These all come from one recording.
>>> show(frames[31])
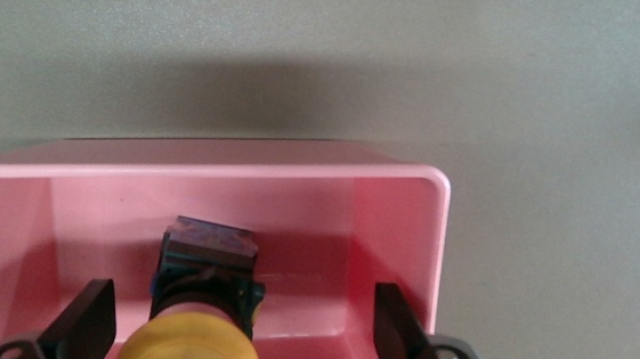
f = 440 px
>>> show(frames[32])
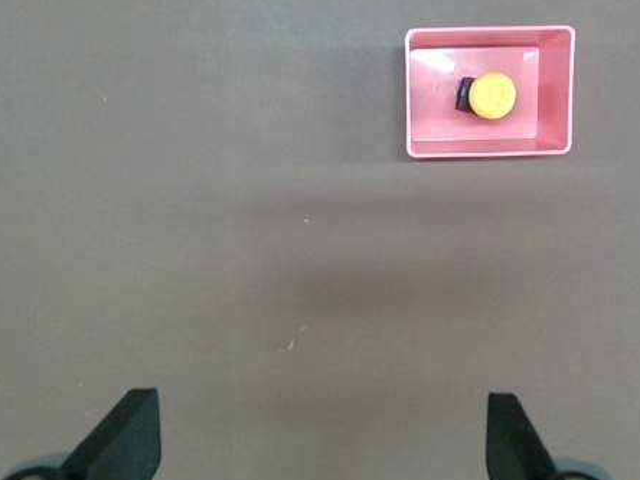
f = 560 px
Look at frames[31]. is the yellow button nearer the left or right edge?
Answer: left
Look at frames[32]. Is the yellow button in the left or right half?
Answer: right
